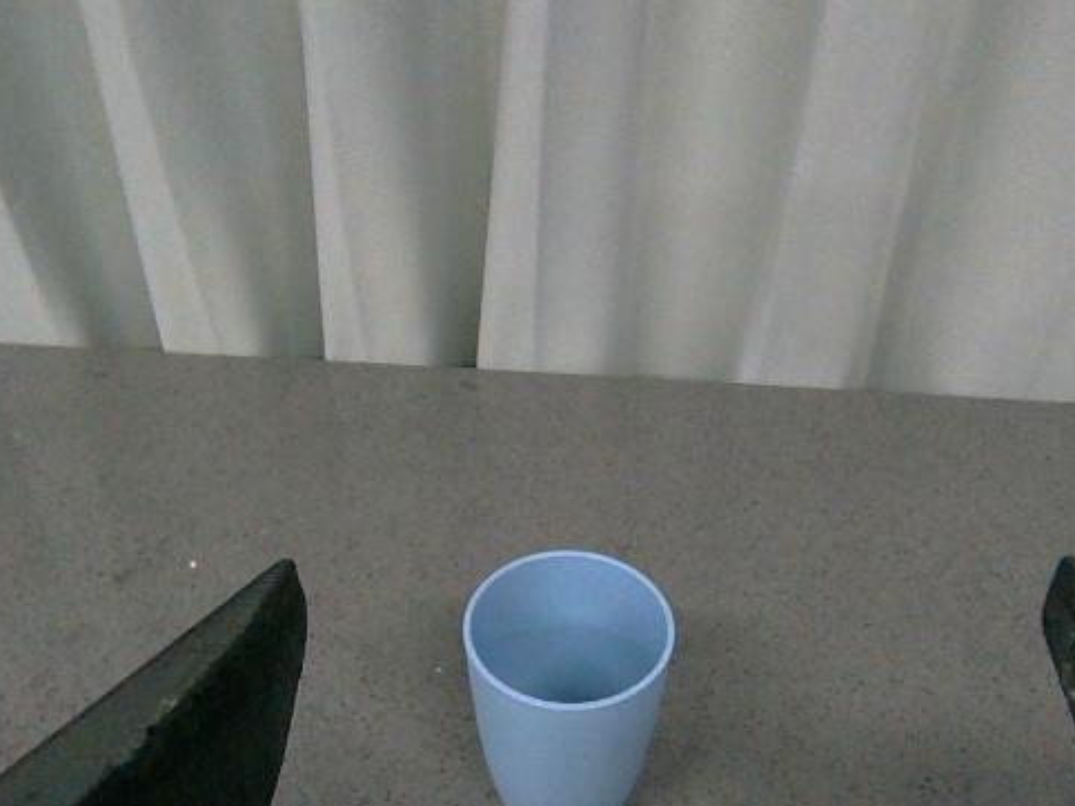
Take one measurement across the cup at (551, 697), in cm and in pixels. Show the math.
Actual size ~ 7.1 cm
Edges: (474, 710), (663, 680)
Apparent size = sqrt((663 - 474)**2 + (710 - 680)**2) = 191 px
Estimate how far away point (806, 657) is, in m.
0.460
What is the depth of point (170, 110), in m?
0.600
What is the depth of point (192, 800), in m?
0.076
